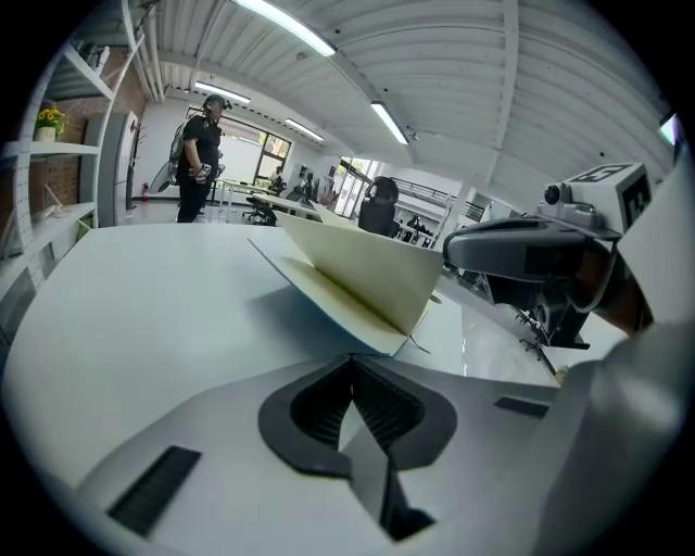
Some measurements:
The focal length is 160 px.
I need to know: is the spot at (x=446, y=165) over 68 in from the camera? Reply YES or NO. YES
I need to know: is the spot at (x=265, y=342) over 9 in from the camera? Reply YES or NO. NO
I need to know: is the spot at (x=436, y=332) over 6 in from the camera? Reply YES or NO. YES
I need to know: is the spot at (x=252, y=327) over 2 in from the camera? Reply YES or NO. YES
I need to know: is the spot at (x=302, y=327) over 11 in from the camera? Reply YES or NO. NO
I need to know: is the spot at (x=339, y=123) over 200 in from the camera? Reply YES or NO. NO
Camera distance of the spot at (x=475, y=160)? about 95.1 in
